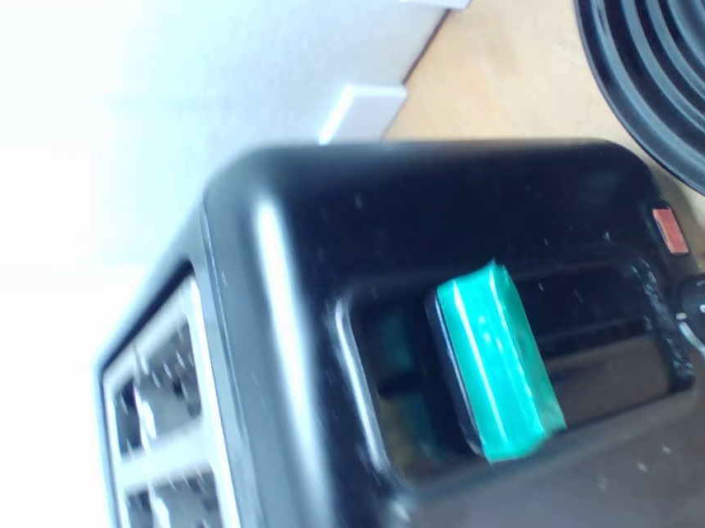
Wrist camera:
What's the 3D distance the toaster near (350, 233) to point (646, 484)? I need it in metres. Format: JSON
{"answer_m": 0.15}
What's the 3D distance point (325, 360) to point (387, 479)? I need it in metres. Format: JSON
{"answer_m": 0.04}
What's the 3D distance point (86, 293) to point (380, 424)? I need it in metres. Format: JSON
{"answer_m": 0.42}
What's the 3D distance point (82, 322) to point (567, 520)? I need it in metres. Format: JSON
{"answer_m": 0.43}
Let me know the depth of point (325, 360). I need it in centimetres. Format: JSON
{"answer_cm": 19}
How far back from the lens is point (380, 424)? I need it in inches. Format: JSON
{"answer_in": 7}
